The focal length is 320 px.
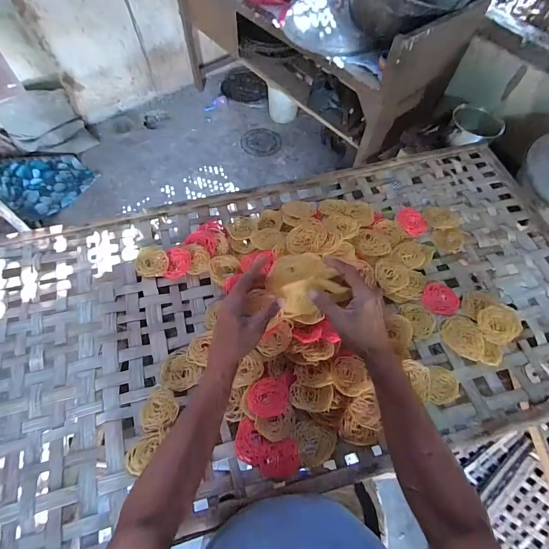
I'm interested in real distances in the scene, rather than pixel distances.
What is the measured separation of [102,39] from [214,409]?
2.116 m

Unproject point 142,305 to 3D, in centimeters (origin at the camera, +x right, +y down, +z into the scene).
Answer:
(-25.2, 5.9, 61.1)

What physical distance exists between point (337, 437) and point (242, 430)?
149 millimetres

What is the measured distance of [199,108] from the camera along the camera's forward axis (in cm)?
209.7

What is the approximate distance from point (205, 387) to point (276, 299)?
0.148m

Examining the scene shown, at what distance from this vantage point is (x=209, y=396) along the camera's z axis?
1.337 ft

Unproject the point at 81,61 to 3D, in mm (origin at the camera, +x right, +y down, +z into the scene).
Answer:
(-1041, -1150, 1727)

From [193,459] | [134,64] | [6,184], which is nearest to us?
[193,459]

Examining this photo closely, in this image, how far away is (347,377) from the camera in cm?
52.8

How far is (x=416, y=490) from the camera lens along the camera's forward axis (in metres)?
0.383

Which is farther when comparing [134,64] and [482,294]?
[134,64]

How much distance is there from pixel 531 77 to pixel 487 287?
1.074 m

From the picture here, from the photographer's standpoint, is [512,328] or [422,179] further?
[422,179]

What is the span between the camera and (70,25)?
1587mm

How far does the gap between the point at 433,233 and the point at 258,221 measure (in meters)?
0.377

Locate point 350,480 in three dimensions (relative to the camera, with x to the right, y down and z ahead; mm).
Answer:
(114, 306, 477)

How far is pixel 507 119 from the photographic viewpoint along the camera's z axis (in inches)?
51.84

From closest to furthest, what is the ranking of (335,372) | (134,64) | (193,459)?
1. (193,459)
2. (335,372)
3. (134,64)

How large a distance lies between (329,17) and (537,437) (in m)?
1.461

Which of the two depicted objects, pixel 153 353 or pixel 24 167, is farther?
pixel 24 167

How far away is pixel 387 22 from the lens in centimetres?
111.1

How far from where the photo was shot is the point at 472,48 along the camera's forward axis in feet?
4.181

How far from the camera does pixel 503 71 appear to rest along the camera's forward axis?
1.239 m
